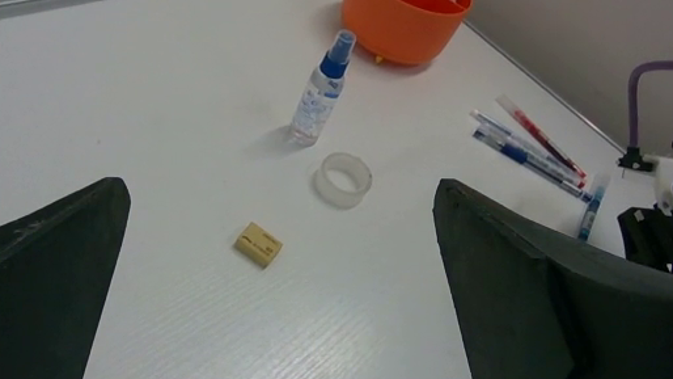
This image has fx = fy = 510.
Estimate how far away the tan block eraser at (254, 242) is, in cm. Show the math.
Actual size ≈ 3.1 cm
Edges: (242, 233), (274, 257)
Size in the image = √((274 − 242)² + (257 − 233)²) = 40 px
Distance from the camera = focal length × actual size ÷ size in the image = 510 × 3.1 ÷ 40 = 39.5 cm
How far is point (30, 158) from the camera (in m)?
0.409
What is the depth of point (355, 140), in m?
0.532
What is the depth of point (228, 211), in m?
0.431
